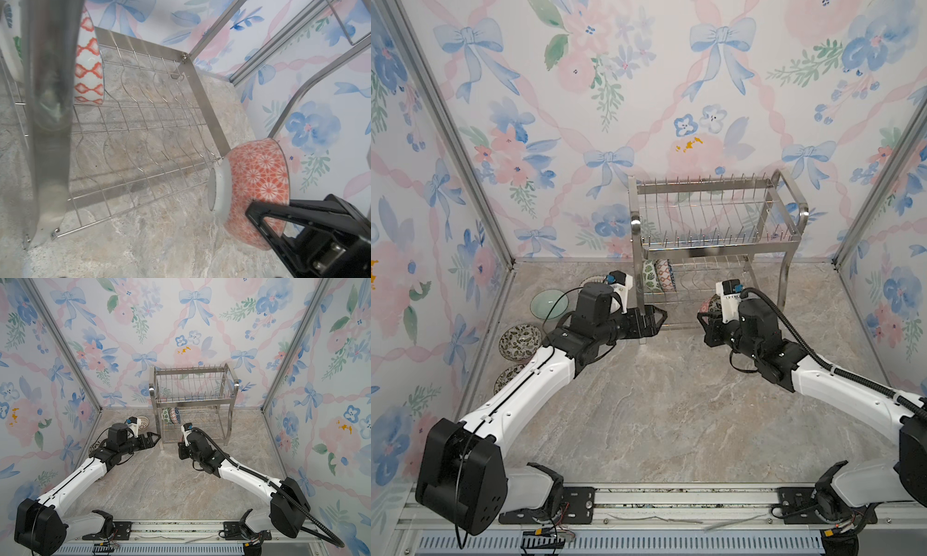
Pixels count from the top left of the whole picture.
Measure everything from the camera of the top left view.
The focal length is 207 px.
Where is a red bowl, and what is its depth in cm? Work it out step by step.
Pixel: (259, 171)
Opposite edges: (230, 234), (268, 139)
Apparent size = sqrt((268 - 230)**2 + (234 - 139)**2) = 102 px
Actual size ~ 10.1 cm
Distance from the camera = focal length * actual size / apparent size = 207 * 10.1 / 102 = 20.5 cm
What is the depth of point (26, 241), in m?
0.240
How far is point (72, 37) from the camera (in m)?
0.086
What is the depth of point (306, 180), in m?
0.666
